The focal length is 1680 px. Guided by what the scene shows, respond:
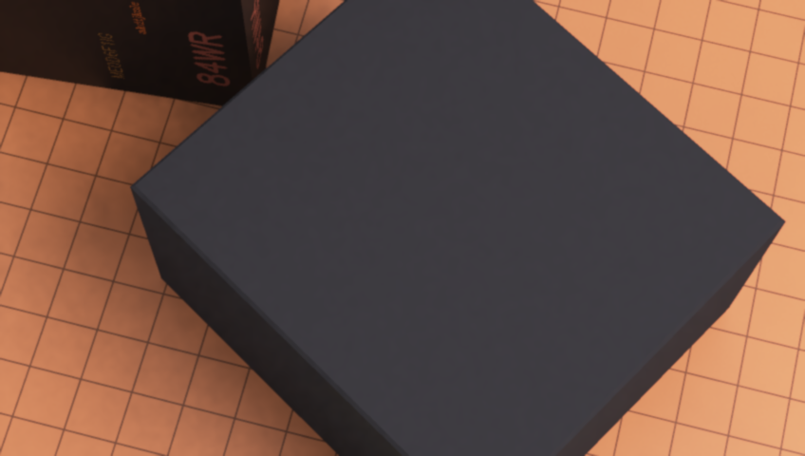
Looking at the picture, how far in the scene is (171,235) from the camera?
1.122 ft

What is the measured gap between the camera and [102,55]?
39.2cm

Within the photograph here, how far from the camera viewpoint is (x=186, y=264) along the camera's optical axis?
1.157 feet

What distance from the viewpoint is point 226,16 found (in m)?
0.36

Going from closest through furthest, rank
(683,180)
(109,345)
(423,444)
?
(423,444) < (683,180) < (109,345)

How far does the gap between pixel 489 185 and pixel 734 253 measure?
2.00 inches

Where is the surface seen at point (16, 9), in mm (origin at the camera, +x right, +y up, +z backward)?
(-86, 49, -376)

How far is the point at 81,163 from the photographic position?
1.320 feet

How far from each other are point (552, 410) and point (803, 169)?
11.8cm

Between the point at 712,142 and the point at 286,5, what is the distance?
0.11m

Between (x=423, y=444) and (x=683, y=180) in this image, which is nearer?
(x=423, y=444)

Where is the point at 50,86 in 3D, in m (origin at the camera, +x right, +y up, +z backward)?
(-0.086, 0.034, -0.409)

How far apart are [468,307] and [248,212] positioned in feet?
0.16

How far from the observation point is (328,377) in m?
0.33

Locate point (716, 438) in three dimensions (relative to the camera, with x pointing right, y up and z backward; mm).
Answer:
(71, -48, -382)

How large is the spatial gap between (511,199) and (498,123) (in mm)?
17

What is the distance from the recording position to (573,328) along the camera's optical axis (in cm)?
33.0

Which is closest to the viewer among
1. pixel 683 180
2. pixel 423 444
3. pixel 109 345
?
pixel 423 444

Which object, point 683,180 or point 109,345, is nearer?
point 683,180

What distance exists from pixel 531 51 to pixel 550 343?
63 mm

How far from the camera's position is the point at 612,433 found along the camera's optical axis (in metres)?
0.38

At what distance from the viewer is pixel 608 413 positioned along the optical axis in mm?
346
